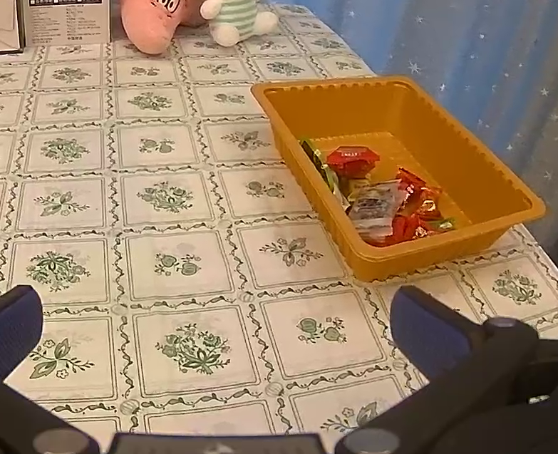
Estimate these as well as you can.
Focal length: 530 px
Find the distance between the orange plastic tray @ (502,167) and the green floral cloth @ (60,196).
A) 45 cm B) 27 cm C) 16 cm D) 10 cm
A
I'd like the distance from the camera to the orange plastic tray @ (502,167).
A) 225 cm B) 52 cm C) 108 cm
B
How far into the scene is the green floral cloth @ (60,196), counting from the camera?
A) 49 cm B) 25 cm C) 7 cm D) 13 cm
A
For pixel (537,7) and pixel (378,216), which is farther from the camera?
A) pixel (378,216) B) pixel (537,7)
B
What is the direct line distance between pixel (537,7) and pixel (416,93)?
A) 23 cm B) 40 cm C) 124 cm D) 71 cm
D
What's the distance to pixel (440,75) from the camera position?
A) 51 cm B) 112 cm C) 538 cm D) 246 cm
B
